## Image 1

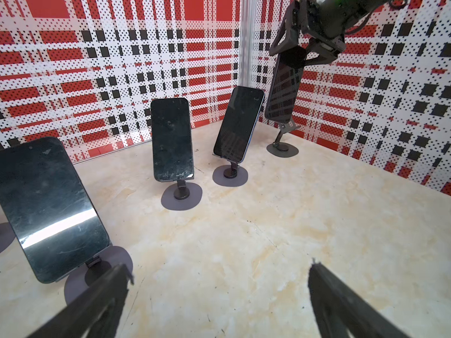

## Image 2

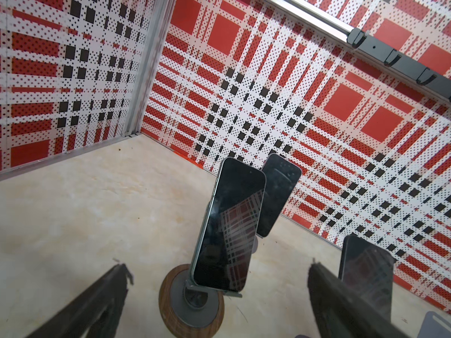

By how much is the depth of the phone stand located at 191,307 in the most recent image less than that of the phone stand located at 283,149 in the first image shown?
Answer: 11.5 in
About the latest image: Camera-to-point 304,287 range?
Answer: about 15.6 in
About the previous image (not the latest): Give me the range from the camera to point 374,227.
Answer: about 13.1 in
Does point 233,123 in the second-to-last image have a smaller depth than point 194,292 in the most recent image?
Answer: nope
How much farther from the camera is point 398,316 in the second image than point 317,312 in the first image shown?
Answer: 14.9 in
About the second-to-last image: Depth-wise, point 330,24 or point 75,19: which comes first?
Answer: point 330,24
